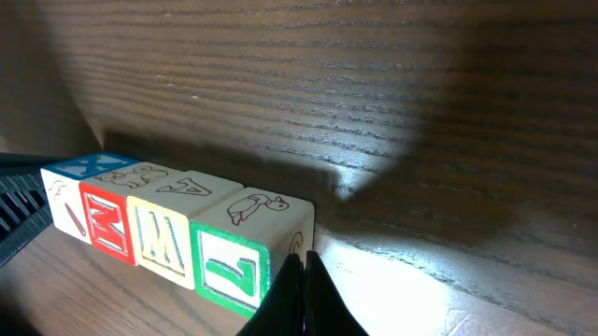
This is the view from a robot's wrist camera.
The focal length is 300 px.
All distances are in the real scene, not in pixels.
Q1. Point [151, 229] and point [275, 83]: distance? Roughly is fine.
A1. 7 cm.

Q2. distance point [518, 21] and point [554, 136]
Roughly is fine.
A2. 3 cm.

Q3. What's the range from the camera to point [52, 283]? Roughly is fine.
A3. 24 cm.

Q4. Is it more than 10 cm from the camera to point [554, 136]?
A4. No.

